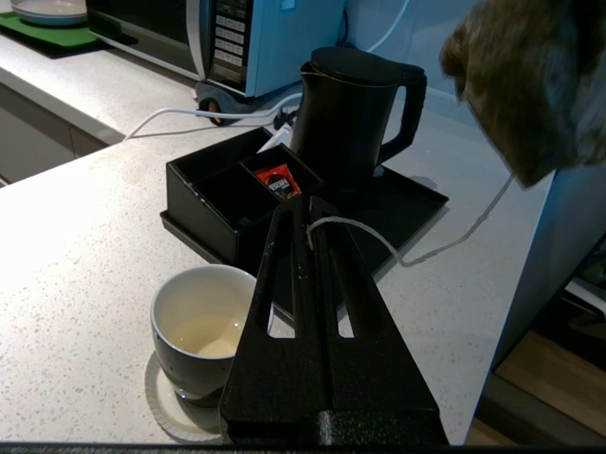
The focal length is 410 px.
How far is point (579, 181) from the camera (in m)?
0.844
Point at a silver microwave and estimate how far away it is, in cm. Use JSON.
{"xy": [235, 43], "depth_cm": 72.0}
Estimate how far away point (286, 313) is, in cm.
41.5
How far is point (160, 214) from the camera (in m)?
0.510
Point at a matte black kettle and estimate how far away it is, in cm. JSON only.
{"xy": [353, 79], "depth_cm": 46.7}
